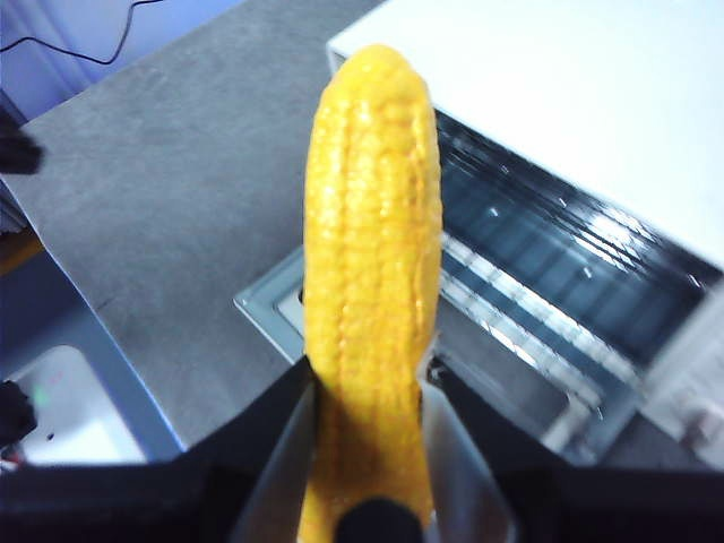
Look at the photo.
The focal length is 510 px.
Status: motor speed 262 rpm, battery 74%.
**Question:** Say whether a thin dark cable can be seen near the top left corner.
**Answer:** Yes, it can.

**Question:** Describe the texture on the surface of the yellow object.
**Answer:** Rows of bumpy kernels

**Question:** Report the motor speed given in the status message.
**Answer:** The motor speed is 262 rpm.

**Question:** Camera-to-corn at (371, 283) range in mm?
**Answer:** About 111 millimetres from the camera.

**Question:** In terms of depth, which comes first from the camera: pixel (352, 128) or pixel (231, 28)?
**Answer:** It looks like pixel (352, 128) is nearer.

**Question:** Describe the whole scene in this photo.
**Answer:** A yellow corn cob, probably a toy, is held upright between the gripper's jaws in the foreground. Behind it is a grey surface with a white, box-like object that has a dark, shiny open section. A blue area is visible at the left, and a thin dark cable runs across the top left corner.

